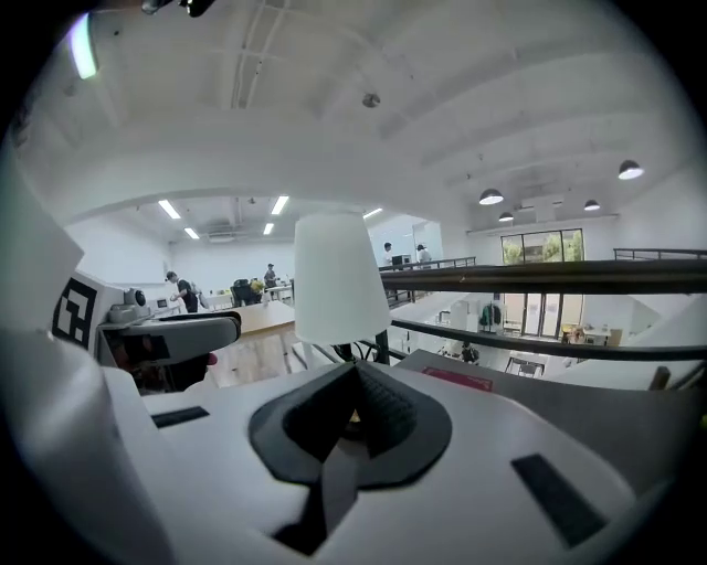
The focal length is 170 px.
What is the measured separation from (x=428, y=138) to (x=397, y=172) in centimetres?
103.6

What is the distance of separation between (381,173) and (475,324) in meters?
7.628

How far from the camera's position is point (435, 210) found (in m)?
4.315

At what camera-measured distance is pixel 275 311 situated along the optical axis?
4.940ft

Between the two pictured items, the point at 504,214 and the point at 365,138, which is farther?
the point at 504,214

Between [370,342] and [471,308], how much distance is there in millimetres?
7976

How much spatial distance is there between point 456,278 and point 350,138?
3281 mm

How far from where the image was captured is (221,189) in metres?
1.558

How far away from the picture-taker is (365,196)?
2927 millimetres

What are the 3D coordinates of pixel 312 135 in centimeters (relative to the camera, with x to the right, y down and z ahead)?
(-68.6, -232.4, 210.2)

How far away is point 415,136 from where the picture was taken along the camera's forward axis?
106.64 inches

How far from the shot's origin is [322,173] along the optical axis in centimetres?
236.9

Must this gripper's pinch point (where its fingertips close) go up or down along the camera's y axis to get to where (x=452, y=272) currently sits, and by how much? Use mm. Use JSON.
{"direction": "up", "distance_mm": 83}

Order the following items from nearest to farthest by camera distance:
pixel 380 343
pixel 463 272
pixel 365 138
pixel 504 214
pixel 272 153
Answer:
pixel 463 272 < pixel 380 343 < pixel 272 153 < pixel 365 138 < pixel 504 214

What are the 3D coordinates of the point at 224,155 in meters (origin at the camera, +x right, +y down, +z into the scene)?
(-1.660, -1.606, 1.482)

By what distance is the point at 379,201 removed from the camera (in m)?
3.136

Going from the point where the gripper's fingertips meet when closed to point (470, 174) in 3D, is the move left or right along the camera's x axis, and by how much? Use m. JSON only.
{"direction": "right", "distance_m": 3.361}

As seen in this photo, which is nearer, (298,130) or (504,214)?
(298,130)

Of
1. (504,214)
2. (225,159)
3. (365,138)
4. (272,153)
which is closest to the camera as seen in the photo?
(225,159)

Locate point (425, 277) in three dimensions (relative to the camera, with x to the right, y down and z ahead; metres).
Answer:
(0.265, -0.012, 0.596)

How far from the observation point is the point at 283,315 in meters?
1.343

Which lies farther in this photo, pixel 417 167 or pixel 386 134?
pixel 417 167

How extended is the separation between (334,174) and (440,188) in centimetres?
356.6

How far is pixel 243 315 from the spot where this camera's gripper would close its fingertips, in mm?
1767

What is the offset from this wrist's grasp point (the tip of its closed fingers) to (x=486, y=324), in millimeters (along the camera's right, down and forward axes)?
(6030, 1976, 6226)

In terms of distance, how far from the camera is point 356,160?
265.8cm

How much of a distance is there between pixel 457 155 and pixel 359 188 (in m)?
2.810
